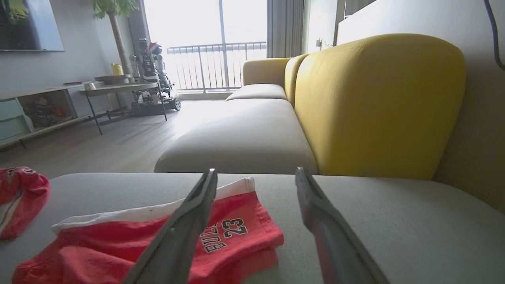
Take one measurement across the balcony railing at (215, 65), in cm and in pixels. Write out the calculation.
Physical size ≈ 77.8 cm
Edges: (214, 44), (217, 90)
Size in the image = √((217 − 214)² + (90 − 44)²) = 46 px
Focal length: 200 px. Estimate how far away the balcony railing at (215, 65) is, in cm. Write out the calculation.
Depth = focal length × physical size ÷ size in the image = 200 × 77.8 ÷ 46 = 338.3 cm
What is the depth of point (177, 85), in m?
3.67
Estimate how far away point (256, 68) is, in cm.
252.3
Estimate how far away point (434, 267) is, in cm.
23.2
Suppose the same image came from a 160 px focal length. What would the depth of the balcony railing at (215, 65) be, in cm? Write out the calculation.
Depth = focal length × physical size ÷ size in the image = 160 × 77.8 ÷ 46 = 270.6 cm
